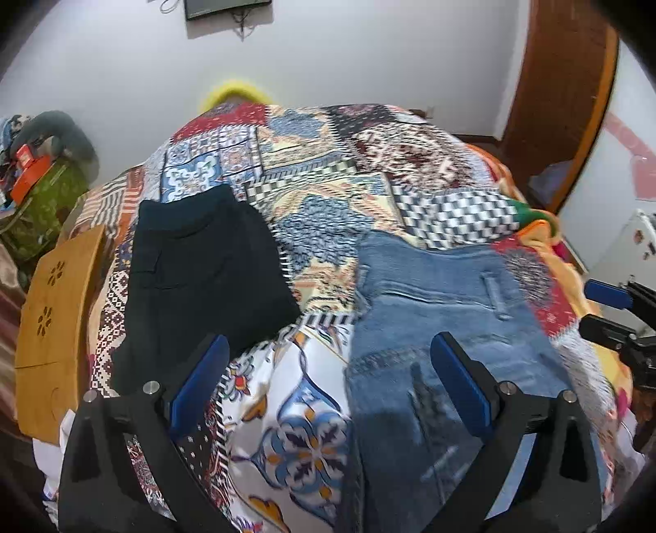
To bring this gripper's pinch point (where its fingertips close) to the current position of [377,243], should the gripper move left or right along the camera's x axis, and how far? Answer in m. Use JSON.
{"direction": "right", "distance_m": 0.043}

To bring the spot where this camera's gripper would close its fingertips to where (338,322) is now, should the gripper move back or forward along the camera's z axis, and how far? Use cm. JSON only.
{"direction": "forward", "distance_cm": 7.0}

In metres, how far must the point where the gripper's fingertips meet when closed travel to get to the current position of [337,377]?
0.064

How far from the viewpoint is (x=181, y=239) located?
0.324 meters

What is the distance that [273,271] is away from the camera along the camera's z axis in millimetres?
224

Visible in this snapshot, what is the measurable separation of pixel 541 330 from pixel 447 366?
0.621 feet

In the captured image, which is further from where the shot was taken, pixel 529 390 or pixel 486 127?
pixel 486 127

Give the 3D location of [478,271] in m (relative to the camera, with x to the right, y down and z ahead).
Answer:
(0.144, 0.005, 0.214)

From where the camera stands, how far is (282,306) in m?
0.209

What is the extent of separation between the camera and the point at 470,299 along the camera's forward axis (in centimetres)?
19.5

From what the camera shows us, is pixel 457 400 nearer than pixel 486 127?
Yes

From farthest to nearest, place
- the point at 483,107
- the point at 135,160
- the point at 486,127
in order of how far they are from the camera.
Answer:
the point at 486,127
the point at 483,107
the point at 135,160

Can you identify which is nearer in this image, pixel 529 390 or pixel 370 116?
pixel 529 390

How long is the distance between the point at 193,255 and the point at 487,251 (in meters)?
0.349

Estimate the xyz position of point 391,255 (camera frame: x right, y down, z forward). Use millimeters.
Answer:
(53, -9, 211)

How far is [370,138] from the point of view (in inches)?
18.13

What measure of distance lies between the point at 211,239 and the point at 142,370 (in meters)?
0.191

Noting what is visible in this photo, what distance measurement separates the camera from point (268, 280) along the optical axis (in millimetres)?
217

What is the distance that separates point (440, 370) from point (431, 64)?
5.879ft

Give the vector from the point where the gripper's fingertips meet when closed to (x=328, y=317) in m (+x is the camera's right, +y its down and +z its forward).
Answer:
(-0.001, 0.007, 0.072)

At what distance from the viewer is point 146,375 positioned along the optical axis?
199 mm

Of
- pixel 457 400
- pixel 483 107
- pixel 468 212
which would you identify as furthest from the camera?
pixel 483 107

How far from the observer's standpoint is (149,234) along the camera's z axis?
1.041ft

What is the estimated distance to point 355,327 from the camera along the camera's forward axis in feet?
0.611

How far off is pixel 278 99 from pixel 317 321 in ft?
4.344

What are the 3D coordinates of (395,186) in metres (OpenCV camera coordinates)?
(0.095, -0.114, 0.344)

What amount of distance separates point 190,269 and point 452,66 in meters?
1.900
